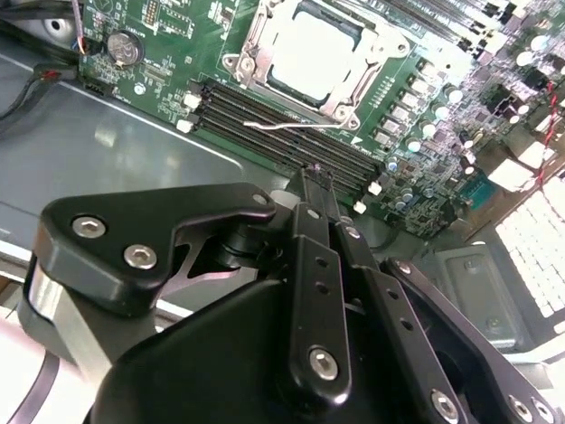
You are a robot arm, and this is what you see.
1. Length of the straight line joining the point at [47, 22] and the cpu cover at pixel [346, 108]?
I get 8.5 inches.
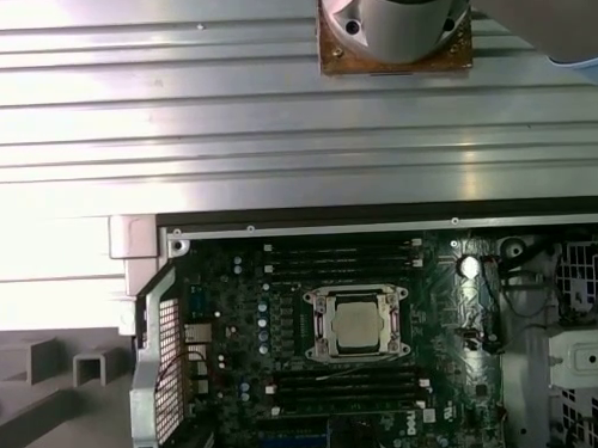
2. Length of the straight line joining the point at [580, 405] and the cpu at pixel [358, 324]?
I get 8.7 inches.
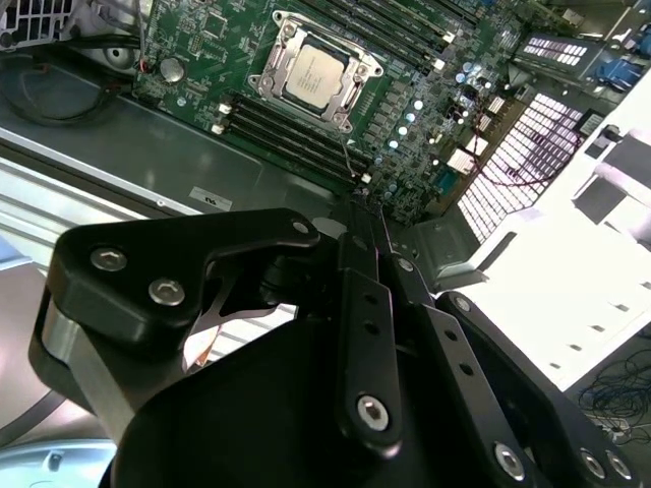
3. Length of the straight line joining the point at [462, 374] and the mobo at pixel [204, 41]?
I get 13.8 inches.
